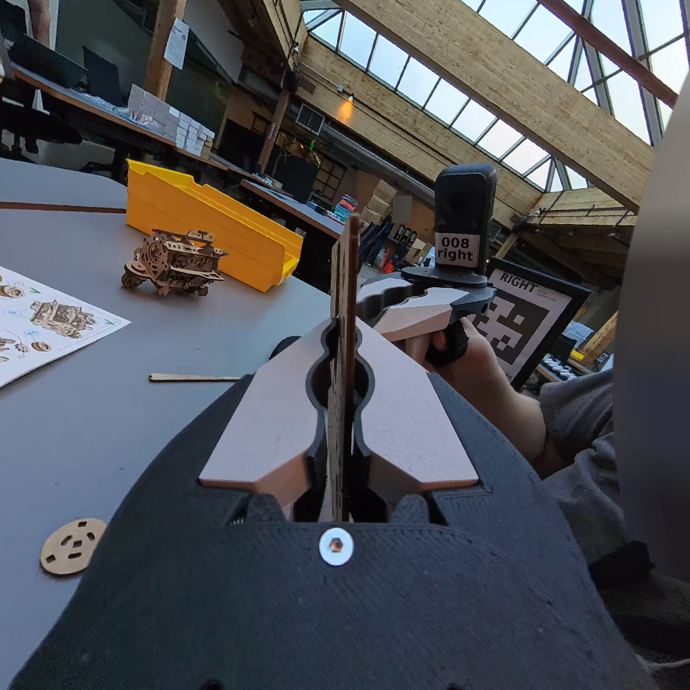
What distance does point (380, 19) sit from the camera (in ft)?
10.766

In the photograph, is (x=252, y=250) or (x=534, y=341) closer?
(x=252, y=250)

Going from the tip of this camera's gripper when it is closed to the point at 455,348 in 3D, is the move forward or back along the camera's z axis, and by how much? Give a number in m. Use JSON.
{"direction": "forward", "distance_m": 0.077}

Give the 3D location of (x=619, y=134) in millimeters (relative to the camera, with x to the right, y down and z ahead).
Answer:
(3459, -2652, 3649)

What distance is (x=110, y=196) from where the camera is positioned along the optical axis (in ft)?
1.939

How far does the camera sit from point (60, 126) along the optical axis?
81.07 inches

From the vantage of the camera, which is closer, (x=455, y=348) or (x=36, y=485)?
(x=36, y=485)

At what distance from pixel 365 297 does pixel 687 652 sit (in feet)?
0.950

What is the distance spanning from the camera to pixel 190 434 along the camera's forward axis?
76 mm

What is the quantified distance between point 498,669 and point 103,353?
12.58 inches

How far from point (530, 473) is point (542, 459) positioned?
0.399m

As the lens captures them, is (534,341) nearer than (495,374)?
No

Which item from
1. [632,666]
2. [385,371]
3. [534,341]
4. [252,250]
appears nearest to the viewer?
[632,666]

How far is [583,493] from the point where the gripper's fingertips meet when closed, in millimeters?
290

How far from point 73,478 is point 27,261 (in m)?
0.280

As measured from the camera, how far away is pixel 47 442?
0.177m

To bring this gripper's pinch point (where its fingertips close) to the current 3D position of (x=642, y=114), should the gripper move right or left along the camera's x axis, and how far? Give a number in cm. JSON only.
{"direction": "right", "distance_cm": 459.3}

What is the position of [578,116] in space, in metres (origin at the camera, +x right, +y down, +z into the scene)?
(2.890, -2.832, 3.590)

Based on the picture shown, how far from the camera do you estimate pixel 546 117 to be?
359.9 cm

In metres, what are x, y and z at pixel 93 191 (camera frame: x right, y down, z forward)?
(-0.492, -0.301, 0.567)

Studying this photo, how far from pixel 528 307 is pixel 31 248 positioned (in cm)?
87.7

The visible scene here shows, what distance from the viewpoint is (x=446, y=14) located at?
3.258m

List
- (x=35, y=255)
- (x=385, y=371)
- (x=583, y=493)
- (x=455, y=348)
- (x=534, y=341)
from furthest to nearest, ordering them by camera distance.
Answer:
(x=534, y=341)
(x=35, y=255)
(x=583, y=493)
(x=455, y=348)
(x=385, y=371)

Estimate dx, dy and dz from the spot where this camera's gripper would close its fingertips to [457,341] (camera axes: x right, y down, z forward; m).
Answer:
(0.089, 0.011, 0.073)

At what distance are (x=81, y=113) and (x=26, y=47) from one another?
355mm

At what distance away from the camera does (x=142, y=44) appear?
4476 millimetres

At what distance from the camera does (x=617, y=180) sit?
3816mm
